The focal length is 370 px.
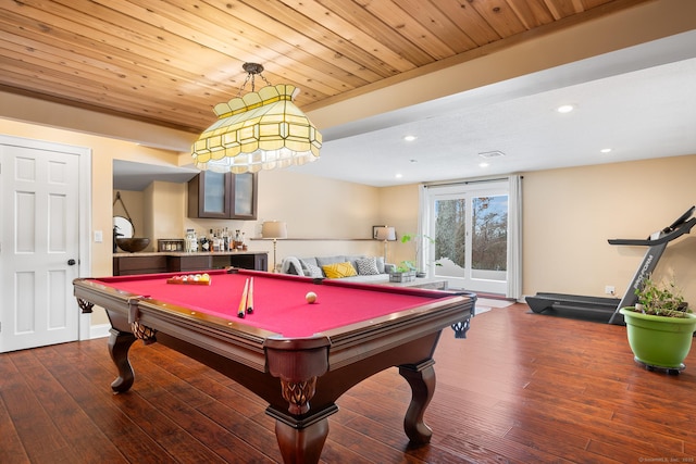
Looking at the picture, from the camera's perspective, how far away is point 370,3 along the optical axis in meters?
1.85

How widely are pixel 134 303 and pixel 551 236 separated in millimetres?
6553

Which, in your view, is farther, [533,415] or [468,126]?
[468,126]

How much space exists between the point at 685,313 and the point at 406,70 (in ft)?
10.6

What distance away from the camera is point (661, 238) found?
474 cm

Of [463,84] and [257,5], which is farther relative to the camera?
[463,84]

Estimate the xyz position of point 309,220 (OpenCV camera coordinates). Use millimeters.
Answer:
(-762, -236, 7285)

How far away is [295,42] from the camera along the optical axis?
223 cm

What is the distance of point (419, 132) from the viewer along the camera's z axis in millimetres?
4316

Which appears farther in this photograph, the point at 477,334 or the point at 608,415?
the point at 477,334

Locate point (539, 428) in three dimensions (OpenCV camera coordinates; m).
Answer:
(1.17, 1.20, 2.24)

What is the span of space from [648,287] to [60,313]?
5.88 metres

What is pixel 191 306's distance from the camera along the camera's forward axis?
1.78m

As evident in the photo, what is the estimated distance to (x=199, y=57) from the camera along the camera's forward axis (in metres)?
2.42

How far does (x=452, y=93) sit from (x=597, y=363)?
2.86 m

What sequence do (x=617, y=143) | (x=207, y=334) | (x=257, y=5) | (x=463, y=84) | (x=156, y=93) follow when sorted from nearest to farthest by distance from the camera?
(x=207, y=334) → (x=257, y=5) → (x=463, y=84) → (x=156, y=93) → (x=617, y=143)

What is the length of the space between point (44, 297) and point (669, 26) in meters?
5.34

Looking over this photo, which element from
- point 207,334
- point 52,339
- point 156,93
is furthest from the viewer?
point 52,339

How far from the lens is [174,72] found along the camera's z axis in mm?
2641

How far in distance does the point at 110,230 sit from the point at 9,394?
1.98m

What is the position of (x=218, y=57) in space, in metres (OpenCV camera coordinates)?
(-0.85, -1.15, 2.42)

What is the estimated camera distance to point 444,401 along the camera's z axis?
263cm

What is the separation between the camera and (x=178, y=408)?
2.48 meters
